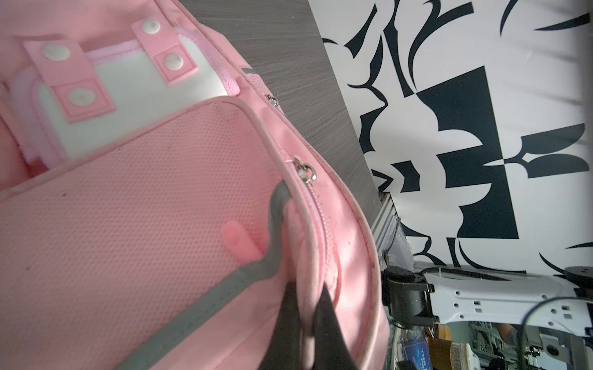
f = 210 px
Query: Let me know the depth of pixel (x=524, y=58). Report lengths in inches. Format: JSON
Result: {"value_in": 15.9}
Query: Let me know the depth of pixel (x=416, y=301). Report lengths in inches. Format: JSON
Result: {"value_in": 13.3}
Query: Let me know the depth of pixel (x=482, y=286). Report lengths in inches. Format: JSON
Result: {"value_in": 12.7}
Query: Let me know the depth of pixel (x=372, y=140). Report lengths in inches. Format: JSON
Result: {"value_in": 25.1}
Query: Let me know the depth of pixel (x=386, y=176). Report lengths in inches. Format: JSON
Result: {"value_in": 26.1}
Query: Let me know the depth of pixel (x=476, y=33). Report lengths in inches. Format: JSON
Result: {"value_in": 16.8}
